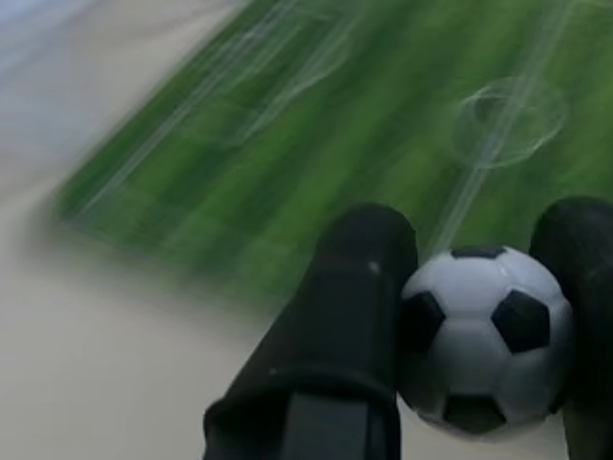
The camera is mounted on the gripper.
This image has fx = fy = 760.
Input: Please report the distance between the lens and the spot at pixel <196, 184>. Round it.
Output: The distance between the lens and the spot at pixel <196, 184> is 25 cm.
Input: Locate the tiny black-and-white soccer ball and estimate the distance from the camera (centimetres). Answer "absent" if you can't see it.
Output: <481, 334>, 8 cm
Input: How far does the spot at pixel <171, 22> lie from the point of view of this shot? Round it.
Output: Looking through the camera, the spot at pixel <171, 22> is about 32 cm away.
